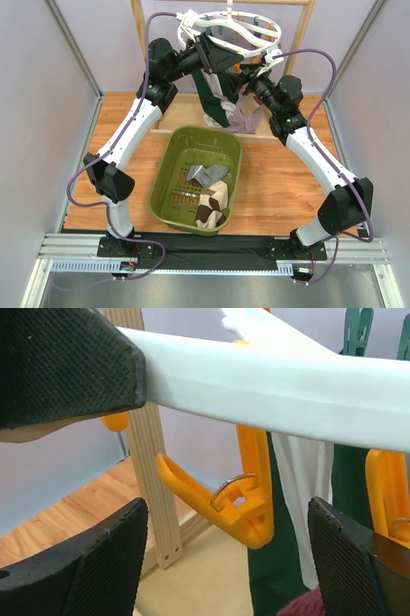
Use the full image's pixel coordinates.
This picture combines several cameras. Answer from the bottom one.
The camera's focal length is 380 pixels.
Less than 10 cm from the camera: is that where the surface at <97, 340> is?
Yes

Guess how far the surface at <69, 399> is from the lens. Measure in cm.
9.1 cm

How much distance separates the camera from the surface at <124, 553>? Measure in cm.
11.7 cm

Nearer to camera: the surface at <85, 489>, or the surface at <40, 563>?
The surface at <40, 563>

